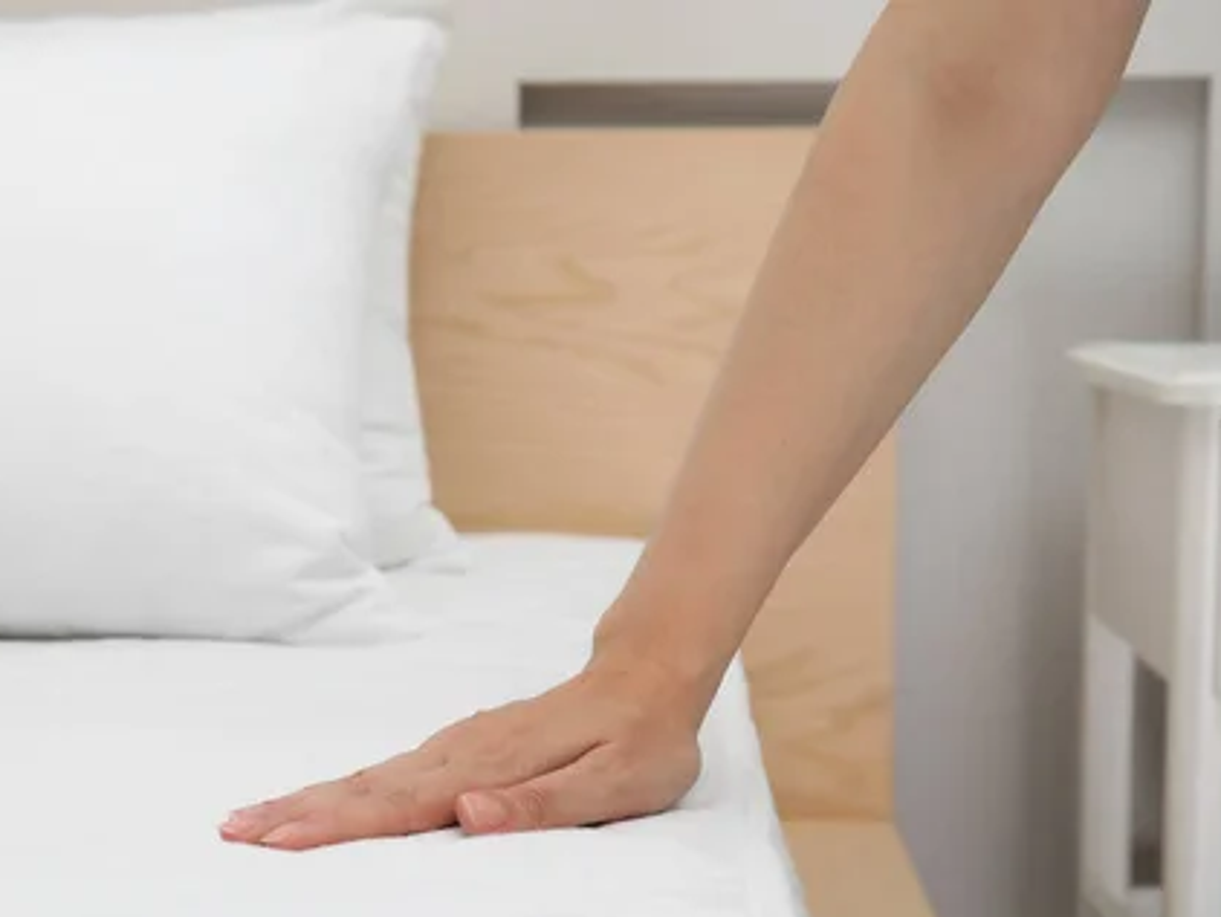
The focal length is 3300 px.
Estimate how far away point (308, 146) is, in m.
1.702
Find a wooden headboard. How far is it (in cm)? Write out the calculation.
Location: (623, 386)
Edge pixels: (484, 137), (889, 808)
Span in pixels = √((889 - 484)² + (808 - 137)²) = 784 px
Actual span ≈ 48.0 cm
Distance = focal length × actual span / span in pixels = 3300 × 48.0 / 784 = 202.0 cm
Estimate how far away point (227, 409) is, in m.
1.596
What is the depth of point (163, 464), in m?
1.574
